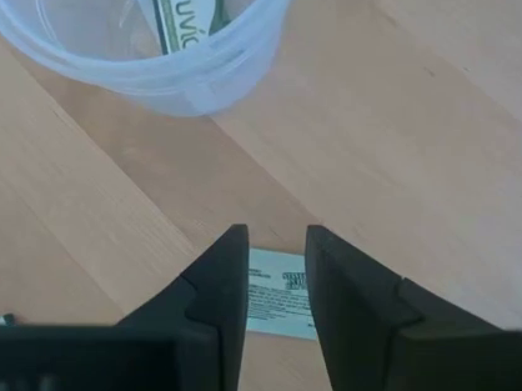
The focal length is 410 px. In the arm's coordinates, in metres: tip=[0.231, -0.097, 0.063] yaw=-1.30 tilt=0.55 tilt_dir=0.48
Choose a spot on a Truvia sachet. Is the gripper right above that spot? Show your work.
Truvia sachet: pixel (186, 6)
Spot straight below the gripper: (278, 250)
Error right in the image ≈ -0.043 m
Error up in the image ≈ 0.117 m
Image right, in the arm's axes = (cos(yaw), sin(yaw)) = (cos(-1.30), sin(-1.30)) = (0.267, -0.964)
Image up, in the arm's axes = (-sin(yaw), cos(yaw)) = (0.964, 0.267)
Move = error right × image right + error up × image up = -0.043 × (0.267, -0.964) + 0.117 × (0.964, 0.267) = (0.101, 0.073) m
Target = tip + move = (0.231, -0.097) + (0.101, 0.073) = (0.332, -0.024) m
Distance to move = √(0.101² + 0.073²) = 0.125 m
Lined up (within 0.02 m)? 0.125 ≥ 0.02, so no
